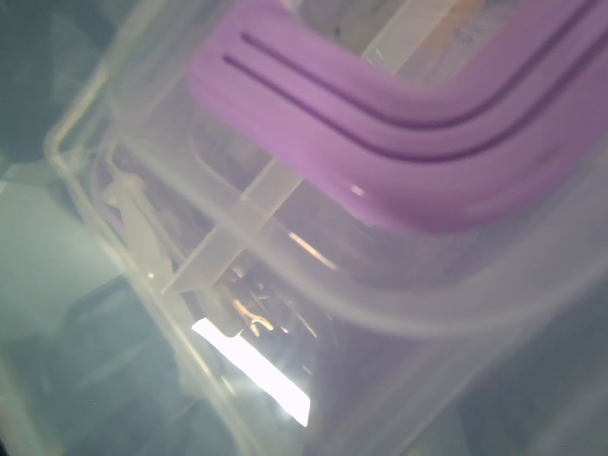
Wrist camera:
farther item, the spot at [521, 412] vs the spot at [478, 350] ... the spot at [478, 350]
range the spot at [484, 395] to the spot at [521, 412] ... 1.4 centimetres
viewer distance to the spot at [181, 415] ... 9.1 centimetres
